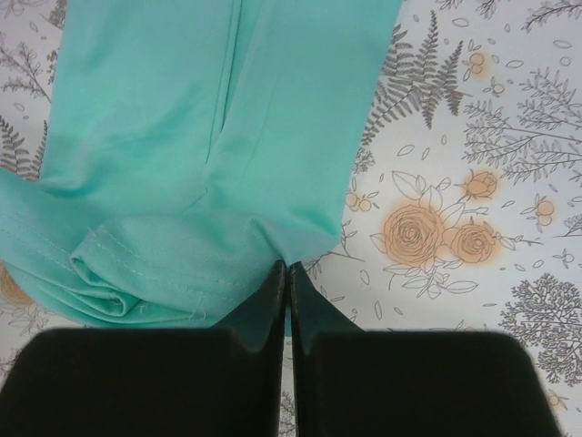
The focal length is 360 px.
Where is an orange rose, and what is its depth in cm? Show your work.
Position in the image: (413, 229)
Opposite edges: (403, 263), (421, 208)
Apparent size = sqrt((421 - 403)^2 + (263 - 208)^2) = 58 px
Real size ≈ 4.0 cm
Distance from the camera = focal length * real size / apparent size = 360 * 4.0 / 58 = 24.8 cm
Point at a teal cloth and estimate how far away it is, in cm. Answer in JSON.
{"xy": [206, 123], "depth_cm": 24.3}
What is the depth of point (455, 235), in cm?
24.1
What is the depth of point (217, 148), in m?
0.24
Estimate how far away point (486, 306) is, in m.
0.24
